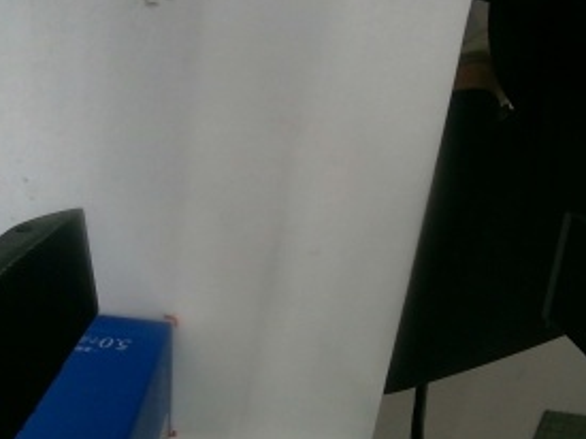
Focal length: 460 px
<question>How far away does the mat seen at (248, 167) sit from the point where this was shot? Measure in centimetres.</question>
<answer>26.3 centimetres.</answer>
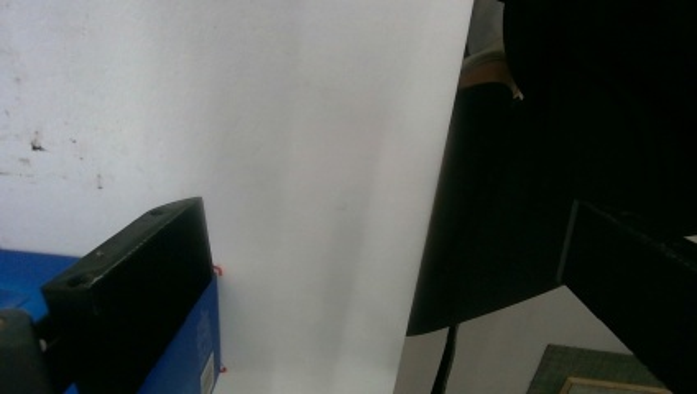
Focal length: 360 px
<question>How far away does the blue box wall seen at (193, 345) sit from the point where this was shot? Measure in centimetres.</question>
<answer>22.1 centimetres.</answer>
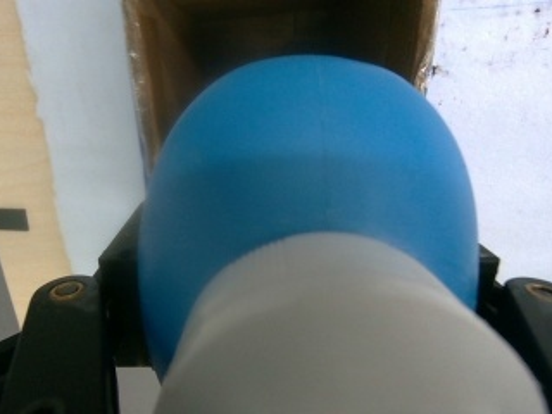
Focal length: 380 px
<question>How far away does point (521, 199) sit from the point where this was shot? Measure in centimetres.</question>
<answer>32.4 centimetres.</answer>
